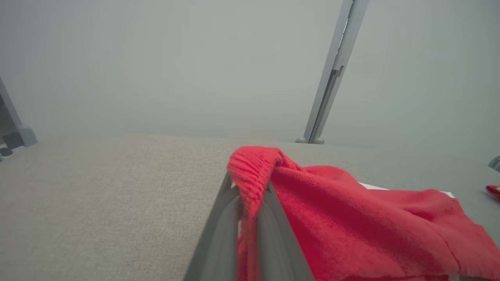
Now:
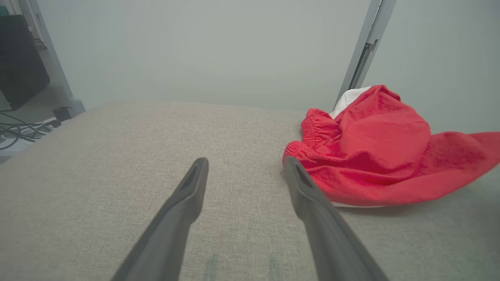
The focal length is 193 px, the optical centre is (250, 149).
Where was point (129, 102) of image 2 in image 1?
[73, 138]
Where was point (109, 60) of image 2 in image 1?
[62, 85]
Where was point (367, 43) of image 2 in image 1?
[333, 70]
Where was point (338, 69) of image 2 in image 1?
[307, 94]
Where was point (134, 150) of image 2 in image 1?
[60, 211]
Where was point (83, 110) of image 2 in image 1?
[34, 139]
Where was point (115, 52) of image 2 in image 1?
[68, 77]
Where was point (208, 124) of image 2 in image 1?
[159, 168]
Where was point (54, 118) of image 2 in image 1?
[5, 145]
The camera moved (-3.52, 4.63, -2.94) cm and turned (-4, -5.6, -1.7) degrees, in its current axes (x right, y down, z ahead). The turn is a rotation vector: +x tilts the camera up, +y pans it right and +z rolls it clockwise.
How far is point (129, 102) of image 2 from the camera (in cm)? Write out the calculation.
Match in image 1: (73, 138)
Lens distortion: too large to triangulate
Depth ≈ 40.8 cm
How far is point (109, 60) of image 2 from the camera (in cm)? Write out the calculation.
Match in image 1: (62, 85)
Lens distortion: too large to triangulate
Depth ≈ 60.1 cm
